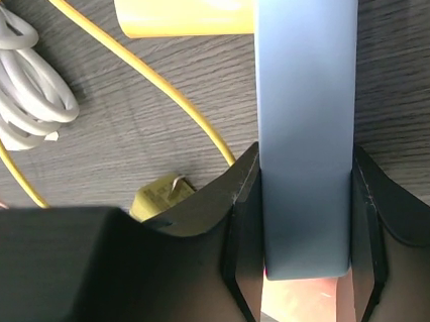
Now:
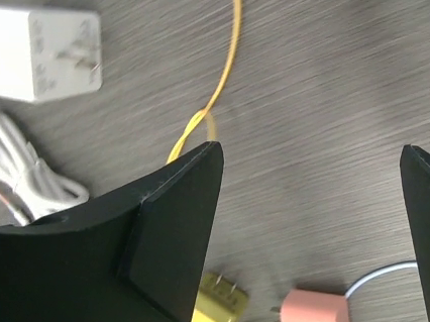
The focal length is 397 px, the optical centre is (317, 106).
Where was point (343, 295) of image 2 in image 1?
hidden
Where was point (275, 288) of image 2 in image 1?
hidden
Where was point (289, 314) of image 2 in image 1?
hidden
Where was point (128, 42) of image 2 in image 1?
out of view
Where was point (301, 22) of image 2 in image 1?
out of view
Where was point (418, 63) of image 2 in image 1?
out of view
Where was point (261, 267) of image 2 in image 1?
hidden
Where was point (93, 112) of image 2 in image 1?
out of view
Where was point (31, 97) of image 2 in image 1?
out of view
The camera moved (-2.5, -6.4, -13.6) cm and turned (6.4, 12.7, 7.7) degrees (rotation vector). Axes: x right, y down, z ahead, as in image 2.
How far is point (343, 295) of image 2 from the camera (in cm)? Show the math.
Match in image 1: hidden, so can't triangulate
Depth by eye ≈ 29.0 cm
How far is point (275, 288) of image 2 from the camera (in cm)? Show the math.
Match in image 1: hidden, so can't triangulate
Depth by eye ≈ 30.7 cm
